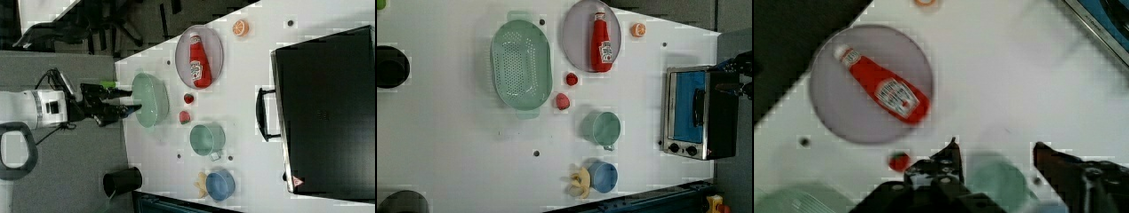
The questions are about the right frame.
Let's figure out how wide the small red fruit at pixel (x=899, y=161) is. (in cm) Just the number. -> 4.5
